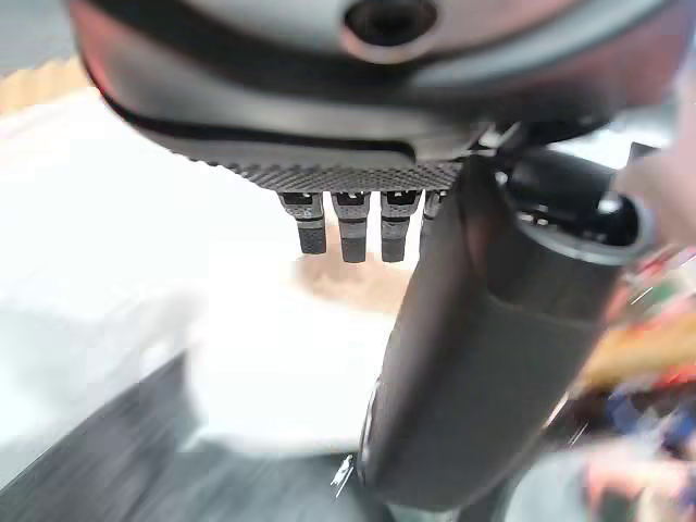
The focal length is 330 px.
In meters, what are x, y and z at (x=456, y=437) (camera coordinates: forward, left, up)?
(0.074, -0.021, -0.036)

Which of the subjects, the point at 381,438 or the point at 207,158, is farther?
the point at 381,438

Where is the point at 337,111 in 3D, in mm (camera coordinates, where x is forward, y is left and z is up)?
(52, 4, 26)

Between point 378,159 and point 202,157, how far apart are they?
0.113ft

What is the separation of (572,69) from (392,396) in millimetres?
72

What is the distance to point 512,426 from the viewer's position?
0.068 m

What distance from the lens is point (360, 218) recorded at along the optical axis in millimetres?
154

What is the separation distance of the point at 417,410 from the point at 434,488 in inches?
1.27

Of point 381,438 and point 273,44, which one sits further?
point 381,438

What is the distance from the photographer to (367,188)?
86 millimetres

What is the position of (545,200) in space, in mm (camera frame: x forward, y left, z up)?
(52, -29, 12)

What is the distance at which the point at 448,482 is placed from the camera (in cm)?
8.6

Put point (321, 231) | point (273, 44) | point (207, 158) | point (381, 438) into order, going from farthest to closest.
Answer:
1. point (321, 231)
2. point (381, 438)
3. point (207, 158)
4. point (273, 44)

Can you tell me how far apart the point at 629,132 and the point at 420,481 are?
3.60 inches

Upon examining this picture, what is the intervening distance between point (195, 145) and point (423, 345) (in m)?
0.058

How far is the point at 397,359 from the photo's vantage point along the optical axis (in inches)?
3.15

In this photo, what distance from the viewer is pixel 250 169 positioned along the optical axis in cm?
7.0

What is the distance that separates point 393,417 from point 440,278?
0.039 m

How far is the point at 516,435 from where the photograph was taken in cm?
7.0

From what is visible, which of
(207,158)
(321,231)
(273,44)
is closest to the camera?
(273,44)

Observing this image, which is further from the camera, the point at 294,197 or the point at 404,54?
the point at 294,197

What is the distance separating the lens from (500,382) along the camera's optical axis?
6.2cm

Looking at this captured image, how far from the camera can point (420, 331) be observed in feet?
0.229
